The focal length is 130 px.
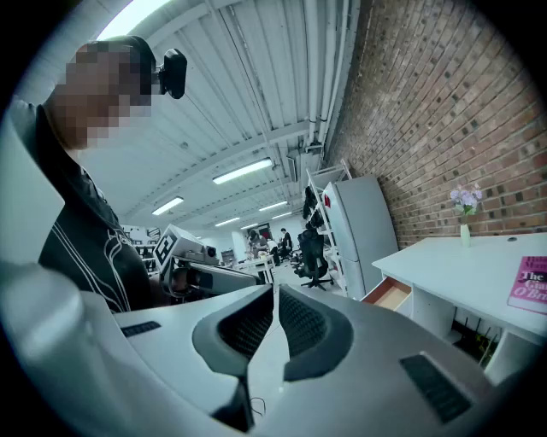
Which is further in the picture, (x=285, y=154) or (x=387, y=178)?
(x=285, y=154)

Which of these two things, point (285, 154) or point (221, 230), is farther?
point (221, 230)

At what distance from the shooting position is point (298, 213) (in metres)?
4.210

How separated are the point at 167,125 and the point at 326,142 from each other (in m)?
2.880

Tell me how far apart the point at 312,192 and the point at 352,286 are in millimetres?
1570

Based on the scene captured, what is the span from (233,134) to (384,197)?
2.499 meters

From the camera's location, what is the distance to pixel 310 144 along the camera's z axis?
2251 millimetres

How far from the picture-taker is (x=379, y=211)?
1.220 metres

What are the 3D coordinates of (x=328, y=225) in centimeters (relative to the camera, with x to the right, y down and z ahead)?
(83.2, 12.3, 188.3)

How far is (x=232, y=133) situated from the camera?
6.484 feet

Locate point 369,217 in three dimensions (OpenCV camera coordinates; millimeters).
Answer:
(1053, -5, 1239)

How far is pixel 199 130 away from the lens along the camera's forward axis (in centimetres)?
169.6

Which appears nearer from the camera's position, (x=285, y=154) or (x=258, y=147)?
(x=258, y=147)

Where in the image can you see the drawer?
(390,293)

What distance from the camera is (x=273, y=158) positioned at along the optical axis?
2794mm

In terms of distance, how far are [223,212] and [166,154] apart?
106.45 inches

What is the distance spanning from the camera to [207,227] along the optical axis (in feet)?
14.424

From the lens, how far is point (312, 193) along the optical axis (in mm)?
2180
